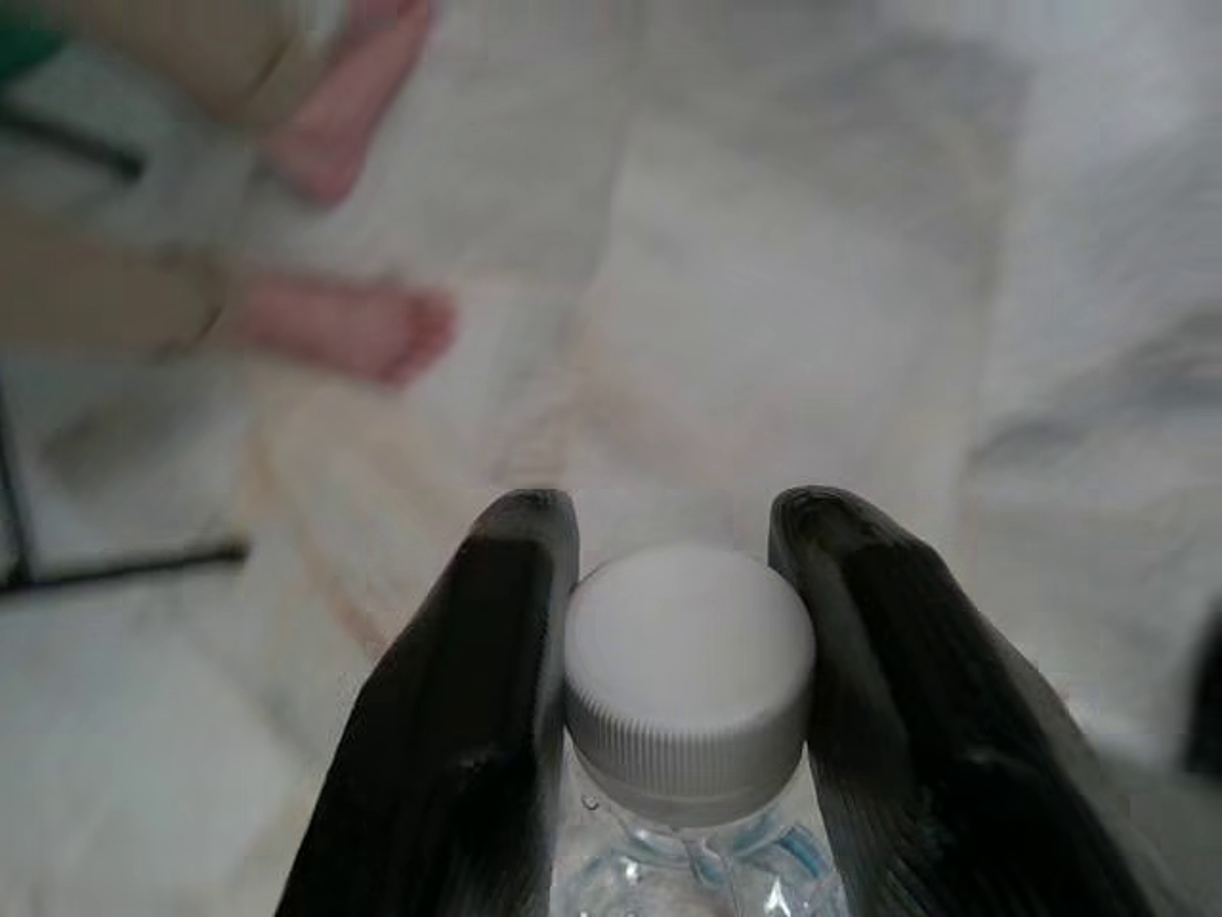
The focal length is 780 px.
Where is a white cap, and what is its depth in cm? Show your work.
Location: (690, 640)
Endpoints: (690, 545), (690, 826)
Size in pixels = 826 - 545 = 281 px
Actual size ≈ 3.0 cm
Depth = focal length × actual size / size in pixels = 780 × 3.0 / 281 = 8.3 cm
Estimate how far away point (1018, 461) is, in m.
0.598
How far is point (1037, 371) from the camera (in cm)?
60.5
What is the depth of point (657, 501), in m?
0.649
